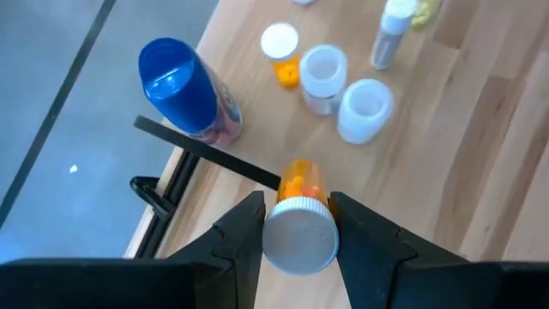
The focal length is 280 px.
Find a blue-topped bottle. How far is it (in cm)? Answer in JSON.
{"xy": [185, 89], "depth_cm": 16.7}
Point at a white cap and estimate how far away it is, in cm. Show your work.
Pixel: (300, 230)
Edges: (300, 196), (300, 274)
Apparent size = 274 - 196 = 78 px
Physical size ≈ 2.5 cm
Depth = focal length × physical size / apparent size = 280 × 2.5 / 78 = 9.0 cm
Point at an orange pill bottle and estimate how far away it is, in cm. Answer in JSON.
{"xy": [279, 37], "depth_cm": 19.2}
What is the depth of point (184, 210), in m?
0.405
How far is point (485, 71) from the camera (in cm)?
36.3
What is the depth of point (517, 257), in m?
0.325
